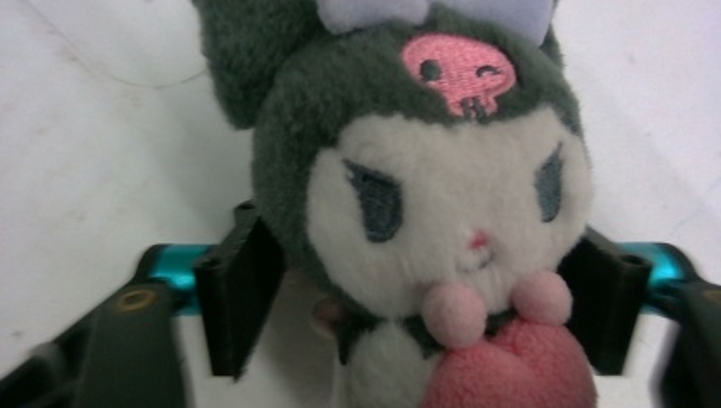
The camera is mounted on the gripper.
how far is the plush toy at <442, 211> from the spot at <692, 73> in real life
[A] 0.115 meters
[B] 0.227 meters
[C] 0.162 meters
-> [A]
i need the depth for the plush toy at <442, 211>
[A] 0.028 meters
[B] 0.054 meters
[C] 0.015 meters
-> [B]
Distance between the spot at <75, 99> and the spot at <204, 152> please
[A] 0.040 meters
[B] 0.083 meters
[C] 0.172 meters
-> [A]
